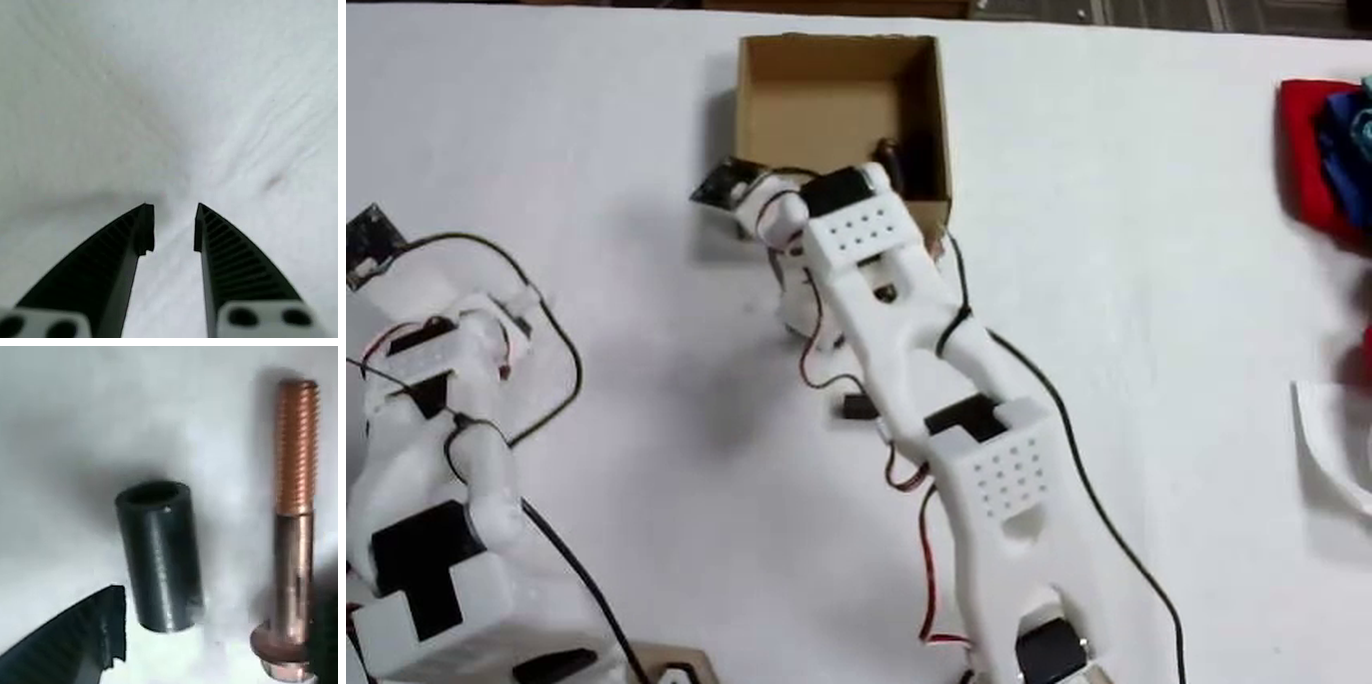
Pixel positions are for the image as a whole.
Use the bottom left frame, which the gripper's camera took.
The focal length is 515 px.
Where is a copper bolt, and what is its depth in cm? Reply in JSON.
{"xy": [294, 520], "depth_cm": 12.0}
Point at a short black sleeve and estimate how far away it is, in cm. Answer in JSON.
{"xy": [158, 557], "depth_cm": 11.9}
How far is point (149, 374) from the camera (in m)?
0.114
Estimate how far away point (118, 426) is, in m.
0.119
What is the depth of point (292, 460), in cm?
11.6
